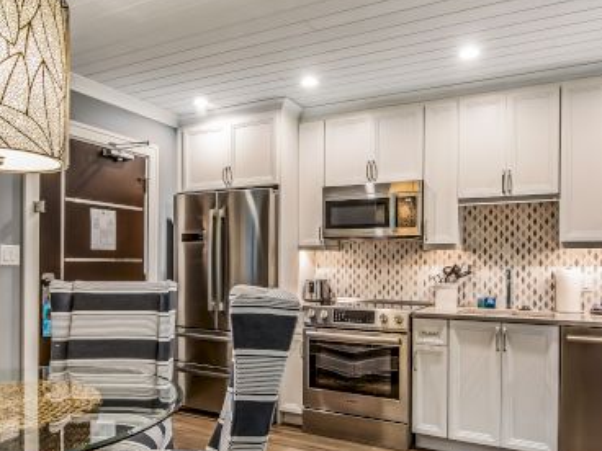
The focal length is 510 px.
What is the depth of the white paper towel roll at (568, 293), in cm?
326.6
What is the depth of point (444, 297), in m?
3.43
